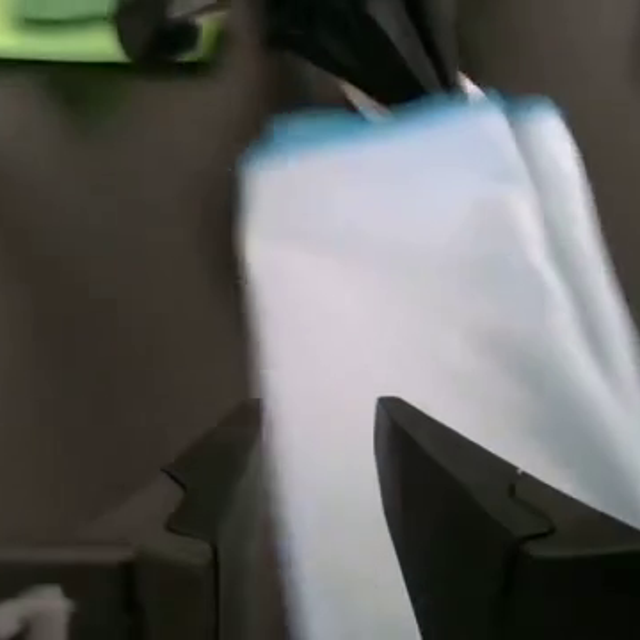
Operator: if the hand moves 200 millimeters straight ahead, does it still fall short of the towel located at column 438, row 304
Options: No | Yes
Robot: No
